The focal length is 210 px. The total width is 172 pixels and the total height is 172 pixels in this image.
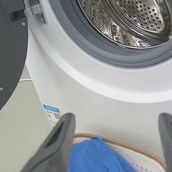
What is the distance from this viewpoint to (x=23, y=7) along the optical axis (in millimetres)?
497

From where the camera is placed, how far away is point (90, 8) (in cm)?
76.4

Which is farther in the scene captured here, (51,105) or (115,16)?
(115,16)

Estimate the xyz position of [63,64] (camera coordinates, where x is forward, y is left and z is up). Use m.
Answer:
(0.571, 0.057, 0.055)

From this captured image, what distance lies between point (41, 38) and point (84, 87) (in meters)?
0.164

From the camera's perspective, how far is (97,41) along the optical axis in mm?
512

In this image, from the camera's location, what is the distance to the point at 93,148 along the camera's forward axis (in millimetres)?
502

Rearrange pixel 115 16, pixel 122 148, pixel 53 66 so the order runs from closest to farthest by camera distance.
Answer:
pixel 122 148, pixel 53 66, pixel 115 16

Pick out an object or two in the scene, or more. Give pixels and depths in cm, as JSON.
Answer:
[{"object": "door", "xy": [7, 53], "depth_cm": 49.9}]

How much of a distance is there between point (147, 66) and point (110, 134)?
254 millimetres

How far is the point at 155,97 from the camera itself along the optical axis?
0.458 m

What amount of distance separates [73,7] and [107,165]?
375 millimetres

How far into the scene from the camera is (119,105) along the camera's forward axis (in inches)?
20.53

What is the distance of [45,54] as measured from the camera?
57.6 cm

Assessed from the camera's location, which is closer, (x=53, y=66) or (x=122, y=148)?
(x=122, y=148)

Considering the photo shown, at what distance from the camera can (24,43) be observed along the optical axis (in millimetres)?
519

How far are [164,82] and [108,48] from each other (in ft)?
0.495

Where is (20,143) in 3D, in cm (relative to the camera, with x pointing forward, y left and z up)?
(81.2, 24.6, -21.7)
